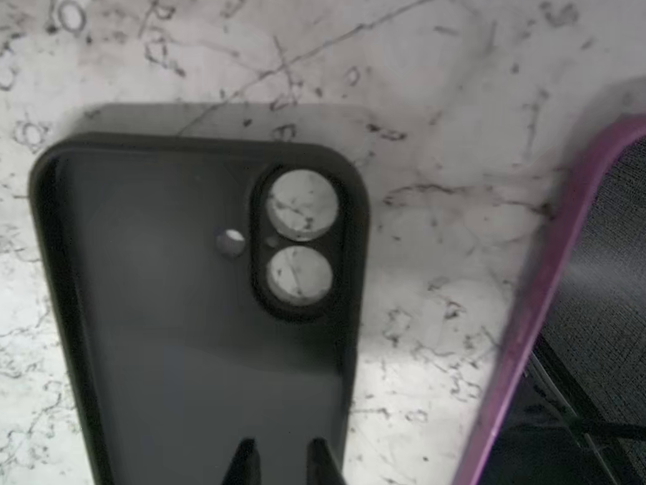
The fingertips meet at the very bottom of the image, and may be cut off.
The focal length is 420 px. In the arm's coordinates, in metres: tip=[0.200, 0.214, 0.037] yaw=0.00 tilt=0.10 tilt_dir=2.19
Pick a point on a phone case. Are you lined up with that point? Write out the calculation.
Phone case: pixel (197, 372)
Going straight down, the gripper lands at: (286, 384)
Gap right in the picture ≈ -0.025 m
Gap up in the picture ≈ 0.003 m
Picture right, in the arm's axes = (cos(yaw), sin(yaw)) = (cos(0.00), sin(0.00)) = (1.000, 0.000)
Picture up, in the arm's axes = (-sin(yaw), cos(yaw)) = (0.000, 1.000)
Move = gap right · picture right + gap up · picture up = -0.025 · (1.000, 0.000) + 0.003 · (0.000, 1.000) = (-0.025, 0.003) m
Goal = tip + move = (0.200, 0.214) + (-0.025, 0.003) = (0.175, 0.217) m
Distance to move = √((-0.025)² + 0.003²) = 0.025 m
Lined up (within 0.02 m)? 0.025 ≥ 0.02, so no
